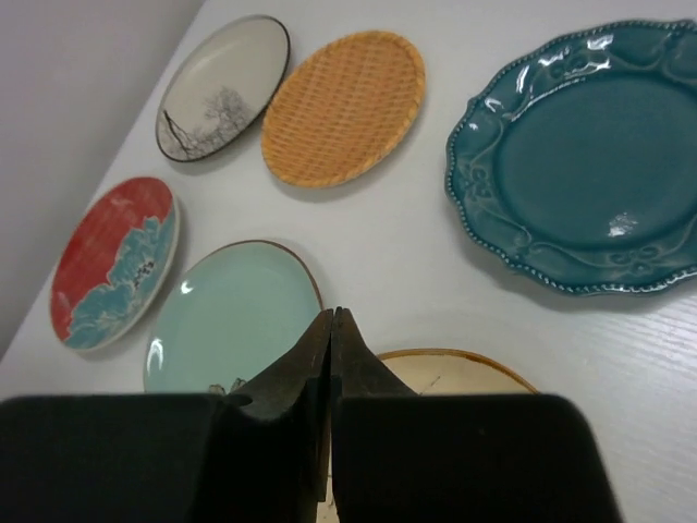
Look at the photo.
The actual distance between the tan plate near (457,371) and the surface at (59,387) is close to 47.0cm.
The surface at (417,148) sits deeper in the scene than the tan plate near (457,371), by 9.2cm.
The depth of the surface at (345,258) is 36.7cm.
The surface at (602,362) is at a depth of 25.3cm.
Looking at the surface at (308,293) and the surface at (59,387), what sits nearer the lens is the surface at (308,293).
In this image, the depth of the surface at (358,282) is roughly 35.2cm.
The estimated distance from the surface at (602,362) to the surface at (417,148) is 21.8cm.
